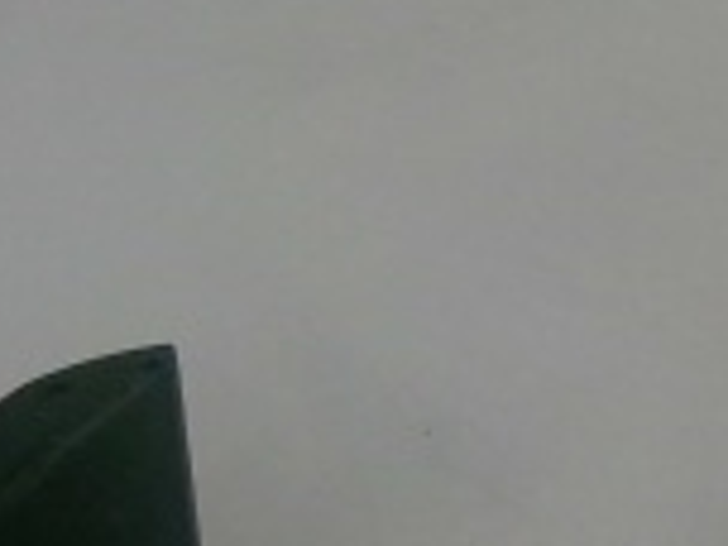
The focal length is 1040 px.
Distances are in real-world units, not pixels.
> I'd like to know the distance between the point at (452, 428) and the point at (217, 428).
41 millimetres.
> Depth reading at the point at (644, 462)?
190 millimetres.
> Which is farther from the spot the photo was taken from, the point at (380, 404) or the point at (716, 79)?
The point at (716, 79).
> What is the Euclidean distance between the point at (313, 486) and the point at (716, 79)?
184 millimetres.
